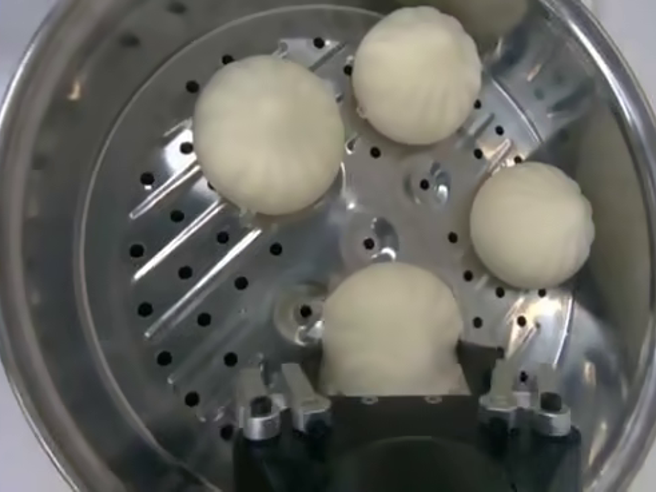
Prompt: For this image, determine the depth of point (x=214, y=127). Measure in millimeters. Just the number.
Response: 209

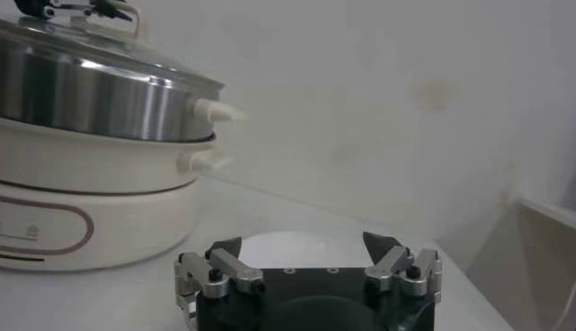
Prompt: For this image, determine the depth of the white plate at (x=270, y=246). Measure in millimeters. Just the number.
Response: 427

